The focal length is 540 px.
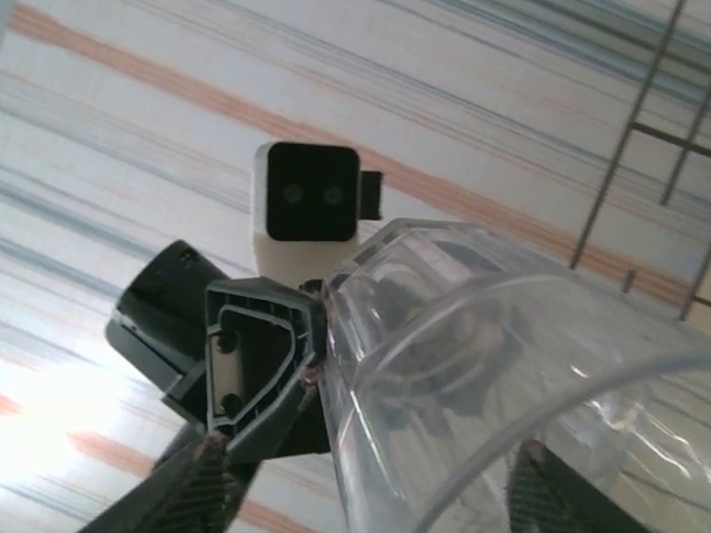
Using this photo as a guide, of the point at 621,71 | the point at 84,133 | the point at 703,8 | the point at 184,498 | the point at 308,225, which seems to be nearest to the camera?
the point at 184,498

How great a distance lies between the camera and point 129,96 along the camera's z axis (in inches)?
28.44

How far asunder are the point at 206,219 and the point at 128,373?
0.815 feet

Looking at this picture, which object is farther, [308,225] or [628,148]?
[628,148]

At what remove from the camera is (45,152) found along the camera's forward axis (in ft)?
2.423

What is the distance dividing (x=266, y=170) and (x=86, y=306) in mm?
642

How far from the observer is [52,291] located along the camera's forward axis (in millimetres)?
759

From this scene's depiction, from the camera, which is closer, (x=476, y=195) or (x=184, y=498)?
(x=184, y=498)

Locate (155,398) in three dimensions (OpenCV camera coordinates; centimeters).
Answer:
(-28.5, 18.7, 76.5)

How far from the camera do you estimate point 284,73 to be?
2.311 ft

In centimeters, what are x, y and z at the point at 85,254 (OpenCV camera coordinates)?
(-37.3, -1.7, 75.0)

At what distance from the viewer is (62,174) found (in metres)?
0.740

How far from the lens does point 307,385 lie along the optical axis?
0.152 meters

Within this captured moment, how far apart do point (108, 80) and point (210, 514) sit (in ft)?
2.483

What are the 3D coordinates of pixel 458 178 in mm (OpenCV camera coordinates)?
(133, -113, 700)

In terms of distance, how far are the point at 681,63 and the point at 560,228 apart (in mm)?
234

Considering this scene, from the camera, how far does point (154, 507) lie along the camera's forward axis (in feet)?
0.242

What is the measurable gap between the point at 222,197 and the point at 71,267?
0.778ft

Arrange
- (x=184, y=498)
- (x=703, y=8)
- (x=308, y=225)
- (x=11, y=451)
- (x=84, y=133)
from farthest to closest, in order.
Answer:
1. (x=11, y=451)
2. (x=84, y=133)
3. (x=703, y=8)
4. (x=308, y=225)
5. (x=184, y=498)

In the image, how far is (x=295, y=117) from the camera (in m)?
0.710

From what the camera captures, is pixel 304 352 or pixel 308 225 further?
pixel 308 225

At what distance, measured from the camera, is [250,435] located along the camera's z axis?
6.90 inches

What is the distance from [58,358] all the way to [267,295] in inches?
28.76
